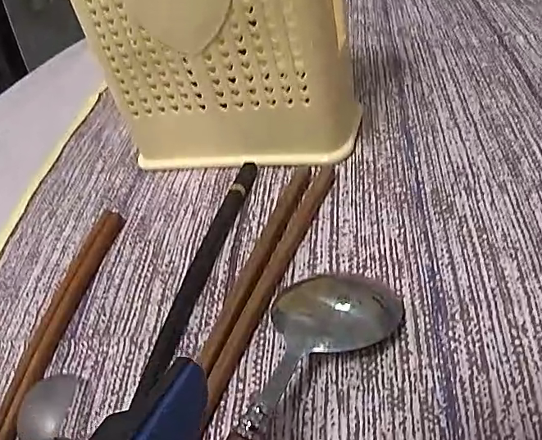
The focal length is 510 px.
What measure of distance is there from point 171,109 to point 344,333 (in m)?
0.158

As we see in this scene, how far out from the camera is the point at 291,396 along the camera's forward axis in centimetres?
16.9

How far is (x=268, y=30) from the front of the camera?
0.219 m

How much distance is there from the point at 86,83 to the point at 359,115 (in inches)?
11.24

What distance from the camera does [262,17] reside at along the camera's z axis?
0.702ft

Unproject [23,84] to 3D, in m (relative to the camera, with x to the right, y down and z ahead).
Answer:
(-0.284, -0.146, 0.503)

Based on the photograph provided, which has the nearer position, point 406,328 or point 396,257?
point 406,328

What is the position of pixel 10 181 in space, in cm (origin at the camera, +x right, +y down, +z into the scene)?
(-19.9, -2.8, 34.3)

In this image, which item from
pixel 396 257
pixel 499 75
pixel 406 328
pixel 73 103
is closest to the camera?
pixel 406 328

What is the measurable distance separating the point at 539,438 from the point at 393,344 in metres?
0.062

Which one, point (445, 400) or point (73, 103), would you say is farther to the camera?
point (73, 103)

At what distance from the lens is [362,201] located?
0.765ft

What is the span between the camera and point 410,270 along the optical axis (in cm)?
19.6

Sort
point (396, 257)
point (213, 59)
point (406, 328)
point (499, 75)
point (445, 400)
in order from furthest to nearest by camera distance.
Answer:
point (499, 75) > point (213, 59) > point (396, 257) > point (406, 328) > point (445, 400)

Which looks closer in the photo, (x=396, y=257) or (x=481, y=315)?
(x=481, y=315)

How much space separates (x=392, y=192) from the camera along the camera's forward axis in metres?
0.234

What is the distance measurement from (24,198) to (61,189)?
34 millimetres

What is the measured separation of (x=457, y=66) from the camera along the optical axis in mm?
311

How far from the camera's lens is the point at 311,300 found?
7.45 inches

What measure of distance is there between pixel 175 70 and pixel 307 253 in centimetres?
11.7

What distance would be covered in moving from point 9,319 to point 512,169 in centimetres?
26.7

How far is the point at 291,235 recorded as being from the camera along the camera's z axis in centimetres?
22.3

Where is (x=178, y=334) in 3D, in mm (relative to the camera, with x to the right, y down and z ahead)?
(-39, 46, 201)
